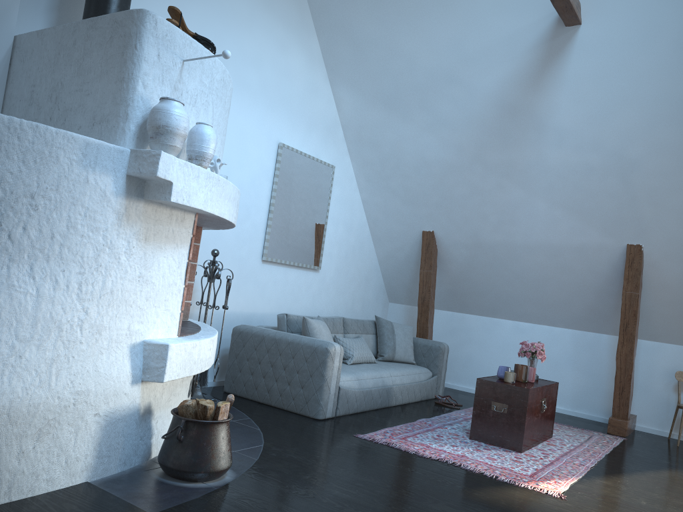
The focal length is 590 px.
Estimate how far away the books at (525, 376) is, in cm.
537.6
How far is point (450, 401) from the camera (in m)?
6.206
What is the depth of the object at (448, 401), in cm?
610.2
